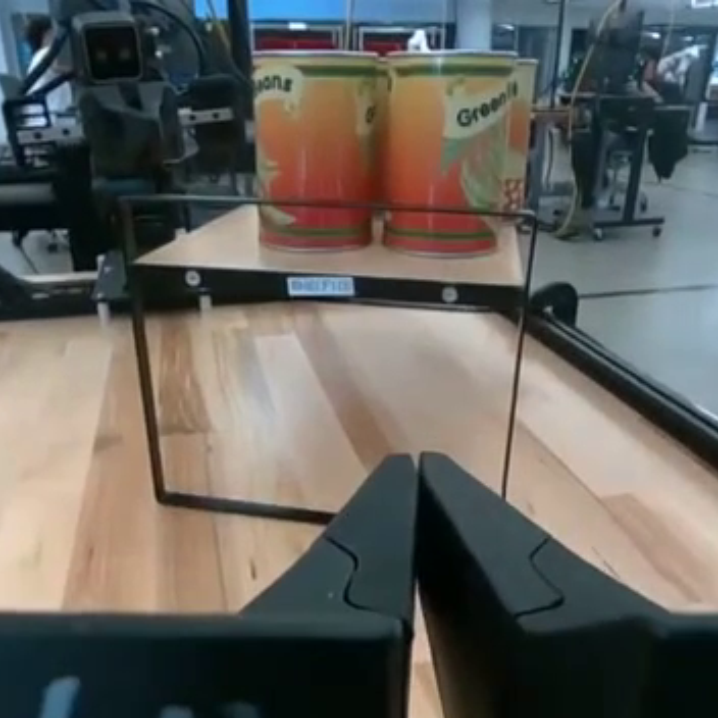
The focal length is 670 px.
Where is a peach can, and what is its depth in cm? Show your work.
Location: (521, 156)
Opposite edges: (511, 209), (524, 61)
Size in pixels = √((524 − 511)² + (209 − 61)²) = 149 px
Actual size ≈ 7.6 cm
Distance = focal length × actual size / size in pixels = 670 × 7.6 / 149 = 34.2 cm
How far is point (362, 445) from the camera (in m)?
0.464
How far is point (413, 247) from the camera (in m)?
0.356
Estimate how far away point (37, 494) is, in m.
0.406
